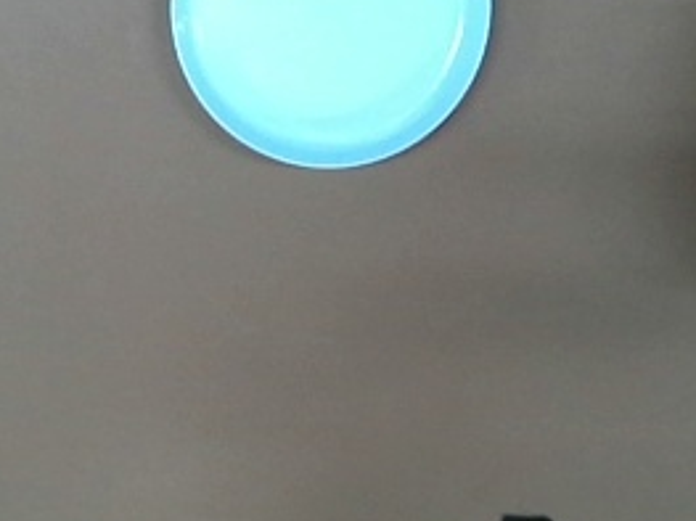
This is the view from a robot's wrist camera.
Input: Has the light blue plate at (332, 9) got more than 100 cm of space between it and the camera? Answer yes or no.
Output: no
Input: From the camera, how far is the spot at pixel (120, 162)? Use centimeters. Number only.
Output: 62.3
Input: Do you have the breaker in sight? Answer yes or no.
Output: no
